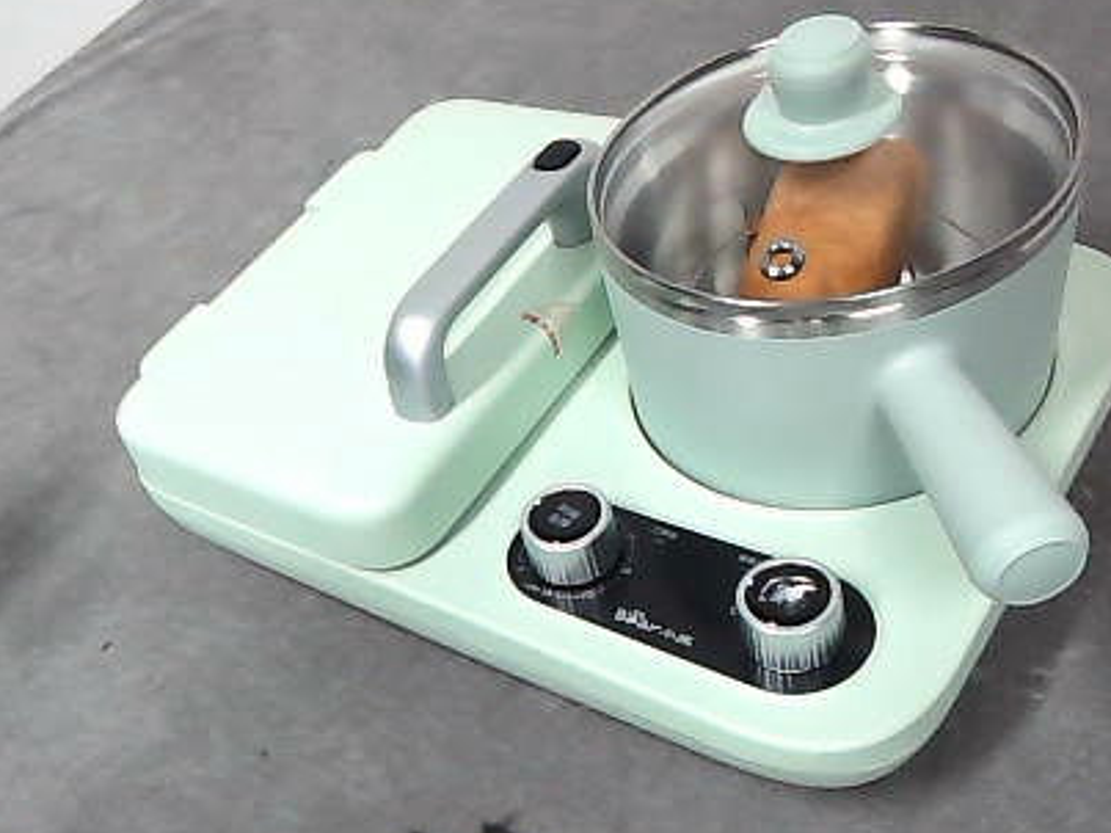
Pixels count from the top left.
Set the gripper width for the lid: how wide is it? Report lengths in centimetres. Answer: About 9.9 centimetres.
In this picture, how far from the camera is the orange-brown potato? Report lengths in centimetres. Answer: It's 40.4 centimetres away.
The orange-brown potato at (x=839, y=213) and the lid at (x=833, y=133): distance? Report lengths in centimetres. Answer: 2.7 centimetres
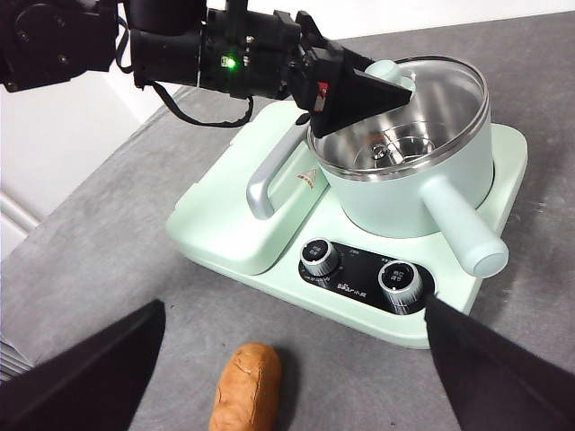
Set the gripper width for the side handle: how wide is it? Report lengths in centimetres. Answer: About 2.9 centimetres.
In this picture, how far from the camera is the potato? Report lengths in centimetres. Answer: It's 35.3 centimetres away.
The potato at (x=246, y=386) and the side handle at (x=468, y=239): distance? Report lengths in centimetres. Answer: 22.1 centimetres
